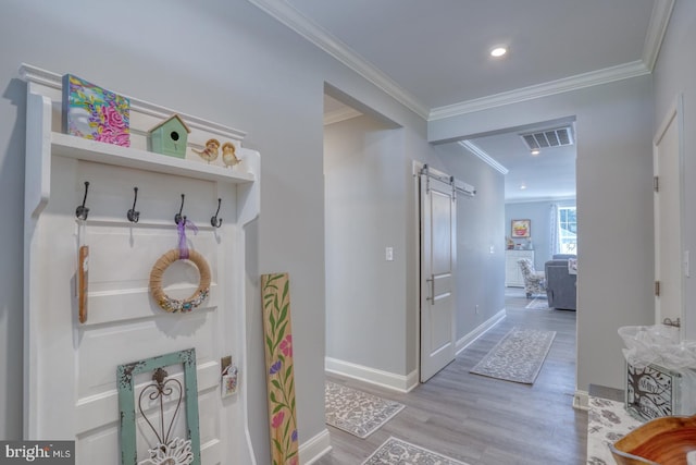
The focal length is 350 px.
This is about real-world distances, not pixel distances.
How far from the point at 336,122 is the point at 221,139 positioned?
2194 mm

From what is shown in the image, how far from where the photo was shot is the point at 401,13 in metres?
2.07

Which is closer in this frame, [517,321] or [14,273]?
[14,273]

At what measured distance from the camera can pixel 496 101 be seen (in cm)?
325

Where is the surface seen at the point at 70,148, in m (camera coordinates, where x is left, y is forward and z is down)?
(0.87, 1.10, -0.26)

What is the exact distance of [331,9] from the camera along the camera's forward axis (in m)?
2.04

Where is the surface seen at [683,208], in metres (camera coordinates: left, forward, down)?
(-1.65, 1.73, -0.12)

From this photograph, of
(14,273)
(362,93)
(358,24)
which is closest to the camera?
(14,273)

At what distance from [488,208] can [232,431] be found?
5.02m

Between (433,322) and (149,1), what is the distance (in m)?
3.28

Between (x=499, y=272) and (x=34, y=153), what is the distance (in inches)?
245

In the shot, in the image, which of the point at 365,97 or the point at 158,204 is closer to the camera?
the point at 158,204

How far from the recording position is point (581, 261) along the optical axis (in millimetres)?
2869

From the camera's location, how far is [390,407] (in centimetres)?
287

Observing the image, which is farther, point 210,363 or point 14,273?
point 210,363

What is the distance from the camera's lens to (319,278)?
228cm

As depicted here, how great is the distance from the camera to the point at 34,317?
1.08m

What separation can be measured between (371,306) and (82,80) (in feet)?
9.16

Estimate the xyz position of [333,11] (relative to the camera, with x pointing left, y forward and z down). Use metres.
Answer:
(0.09, 2.06, -1.29)

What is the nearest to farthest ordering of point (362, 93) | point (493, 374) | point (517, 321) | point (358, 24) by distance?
point (358, 24) < point (362, 93) < point (493, 374) < point (517, 321)

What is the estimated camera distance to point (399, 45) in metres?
2.41

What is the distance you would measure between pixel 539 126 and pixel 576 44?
85cm

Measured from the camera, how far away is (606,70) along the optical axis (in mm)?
2732
